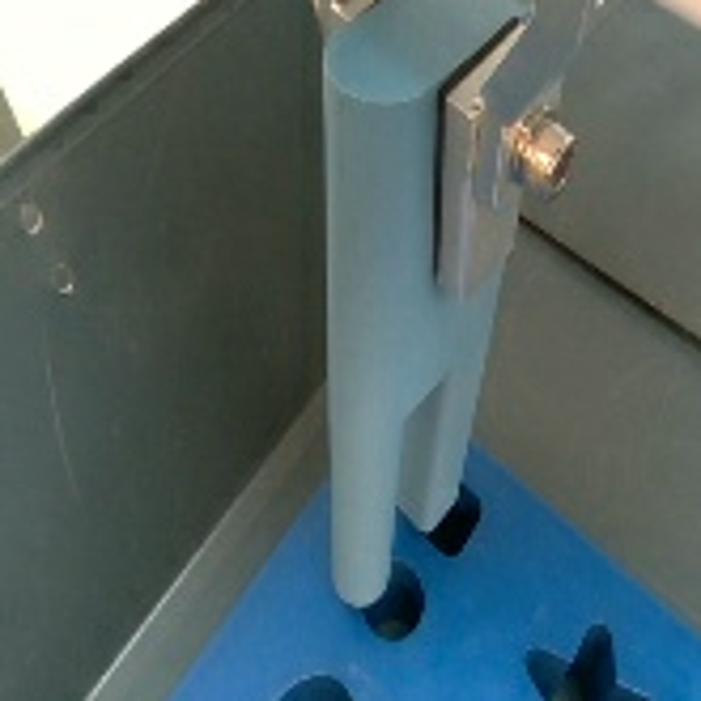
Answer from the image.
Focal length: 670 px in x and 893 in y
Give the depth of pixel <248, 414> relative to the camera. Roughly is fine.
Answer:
Pixel <248, 414> sits about 31cm away.
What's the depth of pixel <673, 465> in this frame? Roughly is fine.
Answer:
It's 31cm away.
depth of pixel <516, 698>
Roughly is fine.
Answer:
Around 22cm.
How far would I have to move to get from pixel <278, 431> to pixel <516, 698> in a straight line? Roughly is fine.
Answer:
They're about 15cm apart.
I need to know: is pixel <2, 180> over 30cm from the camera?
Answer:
no
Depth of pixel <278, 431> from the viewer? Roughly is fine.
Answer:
32cm, roughly.
